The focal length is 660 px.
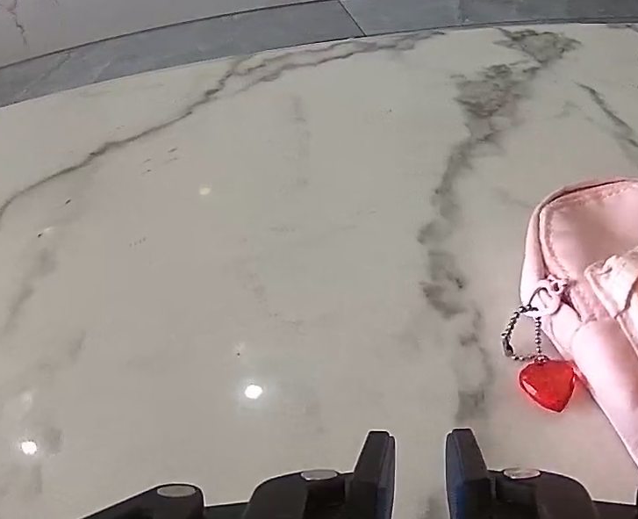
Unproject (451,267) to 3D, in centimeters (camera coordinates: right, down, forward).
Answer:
(5.4, 0.3, 26.5)

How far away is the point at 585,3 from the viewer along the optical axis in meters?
1.446

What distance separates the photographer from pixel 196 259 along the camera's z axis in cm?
27.3

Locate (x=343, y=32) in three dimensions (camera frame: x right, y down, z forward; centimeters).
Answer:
(4.0, -47.0, 131.1)

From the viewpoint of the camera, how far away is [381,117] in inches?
13.48

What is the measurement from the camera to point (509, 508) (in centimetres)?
9.6

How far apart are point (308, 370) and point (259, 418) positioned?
2.6 centimetres

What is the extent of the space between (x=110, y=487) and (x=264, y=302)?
0.093 meters

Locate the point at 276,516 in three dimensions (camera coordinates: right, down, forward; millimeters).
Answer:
(-7, 36, 89)

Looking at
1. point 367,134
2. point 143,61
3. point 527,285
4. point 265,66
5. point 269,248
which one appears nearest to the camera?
point 527,285

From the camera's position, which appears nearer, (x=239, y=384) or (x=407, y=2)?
(x=239, y=384)

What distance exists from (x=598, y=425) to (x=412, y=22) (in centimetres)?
127.3

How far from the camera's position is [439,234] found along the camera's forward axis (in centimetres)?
27.9

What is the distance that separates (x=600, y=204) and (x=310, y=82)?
0.194 metres

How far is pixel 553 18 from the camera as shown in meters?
1.377

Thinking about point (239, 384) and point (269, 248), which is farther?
point (269, 248)

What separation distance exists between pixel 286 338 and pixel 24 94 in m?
1.201

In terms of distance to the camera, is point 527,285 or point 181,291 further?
point 181,291

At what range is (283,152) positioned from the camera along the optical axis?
32.4 cm

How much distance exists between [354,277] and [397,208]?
4.6 centimetres

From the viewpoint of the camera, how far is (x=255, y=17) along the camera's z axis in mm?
1376

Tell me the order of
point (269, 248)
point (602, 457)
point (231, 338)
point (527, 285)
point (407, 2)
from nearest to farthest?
point (602, 457) < point (527, 285) < point (231, 338) < point (269, 248) < point (407, 2)

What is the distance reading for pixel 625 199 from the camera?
23.5cm
